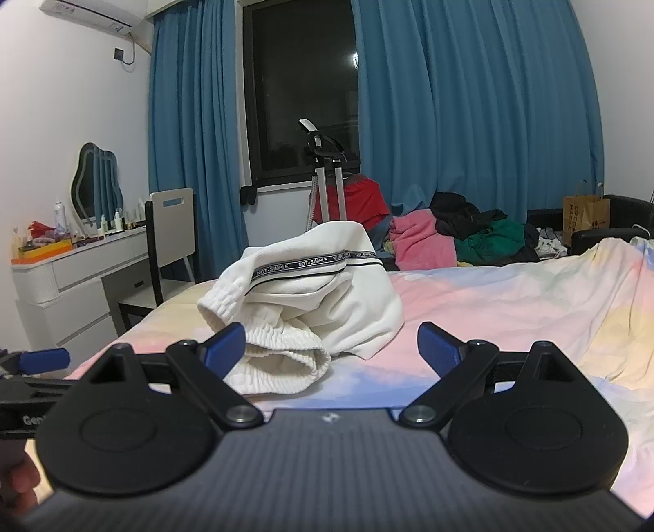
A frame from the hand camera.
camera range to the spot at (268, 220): 1.98 meters
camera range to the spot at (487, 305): 0.52 meters
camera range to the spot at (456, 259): 1.25 meters
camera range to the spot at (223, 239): 1.96 meters
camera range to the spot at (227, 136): 1.77 meters
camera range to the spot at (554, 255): 1.19 meters
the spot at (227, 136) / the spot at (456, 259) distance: 1.55 meters
